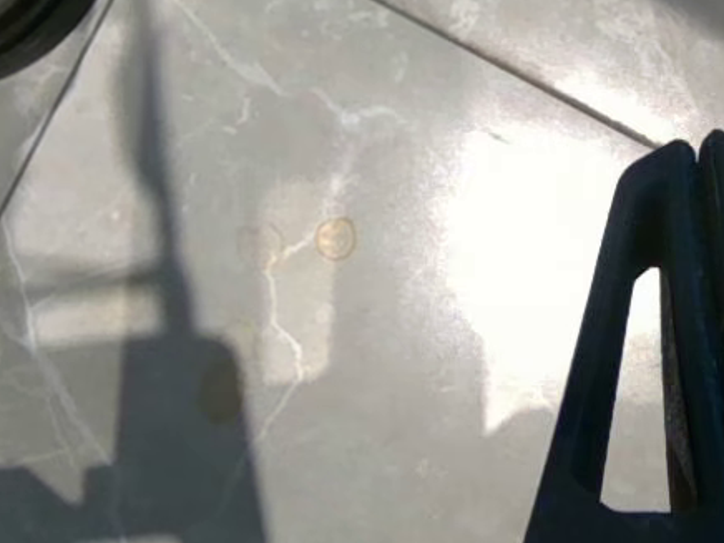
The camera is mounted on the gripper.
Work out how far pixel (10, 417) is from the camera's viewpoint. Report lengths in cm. 68.5
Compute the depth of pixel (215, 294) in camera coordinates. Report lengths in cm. 64.7
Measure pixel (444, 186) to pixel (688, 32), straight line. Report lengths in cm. 16.2
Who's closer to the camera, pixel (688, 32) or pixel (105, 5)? pixel (688, 32)
